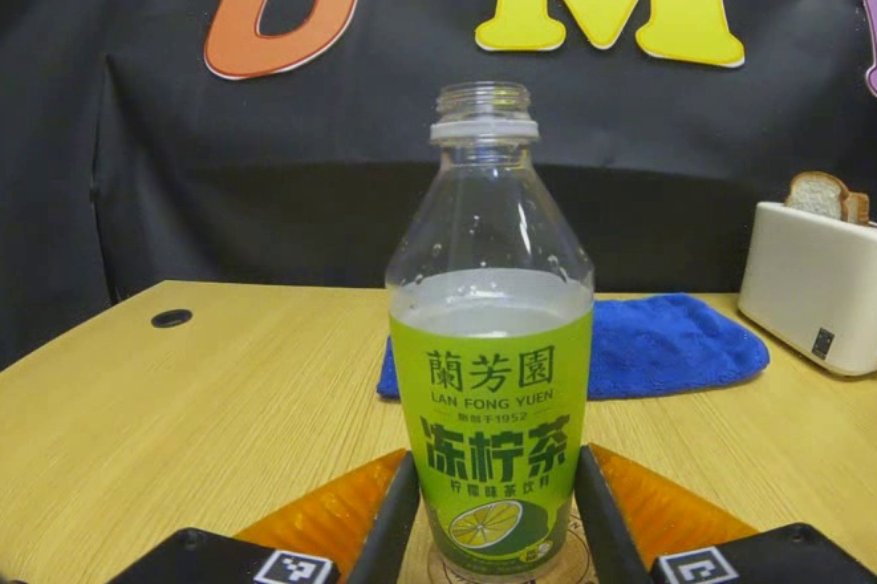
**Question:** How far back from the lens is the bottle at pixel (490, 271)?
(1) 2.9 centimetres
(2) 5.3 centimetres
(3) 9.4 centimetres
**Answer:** (3) 9.4 centimetres

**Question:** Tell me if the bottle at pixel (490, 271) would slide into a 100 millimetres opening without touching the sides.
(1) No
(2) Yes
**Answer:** (2) Yes

